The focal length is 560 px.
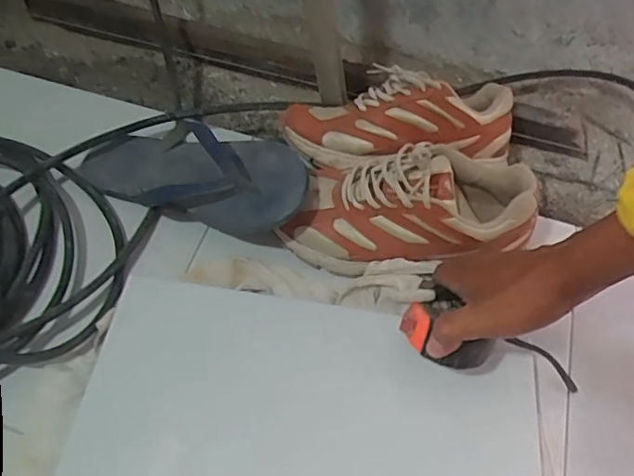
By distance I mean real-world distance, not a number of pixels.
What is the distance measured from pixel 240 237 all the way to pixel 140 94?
0.315 metres

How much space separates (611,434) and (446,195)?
0.278 m

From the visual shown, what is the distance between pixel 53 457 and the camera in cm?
47.1

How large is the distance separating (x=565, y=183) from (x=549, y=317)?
39.8 centimetres

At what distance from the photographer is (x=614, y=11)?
713 mm

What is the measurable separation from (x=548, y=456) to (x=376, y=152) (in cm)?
35.4

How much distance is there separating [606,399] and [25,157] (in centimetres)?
66.5

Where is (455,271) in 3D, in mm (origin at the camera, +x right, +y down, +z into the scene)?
(119, 28, 486)

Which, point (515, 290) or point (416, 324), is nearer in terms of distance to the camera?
point (515, 290)

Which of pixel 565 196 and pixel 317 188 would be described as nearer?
pixel 317 188

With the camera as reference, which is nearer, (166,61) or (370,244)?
(370,244)

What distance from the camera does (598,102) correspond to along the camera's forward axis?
82.5cm

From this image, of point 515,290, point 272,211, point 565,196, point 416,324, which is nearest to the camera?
point 515,290

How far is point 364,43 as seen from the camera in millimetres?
850

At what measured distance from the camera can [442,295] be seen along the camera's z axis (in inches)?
19.58

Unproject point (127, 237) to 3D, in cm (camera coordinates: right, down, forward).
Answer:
(-20.4, -0.1, 60.8)

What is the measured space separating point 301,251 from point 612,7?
50.7cm

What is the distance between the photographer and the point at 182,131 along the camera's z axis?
0.643m

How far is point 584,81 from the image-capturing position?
791 millimetres

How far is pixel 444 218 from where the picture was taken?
528 millimetres

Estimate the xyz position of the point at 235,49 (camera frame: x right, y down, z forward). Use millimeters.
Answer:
(-114, -263, 786)

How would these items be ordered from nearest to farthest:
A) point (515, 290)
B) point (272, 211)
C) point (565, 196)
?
point (515, 290), point (272, 211), point (565, 196)

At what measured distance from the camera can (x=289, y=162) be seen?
577 millimetres
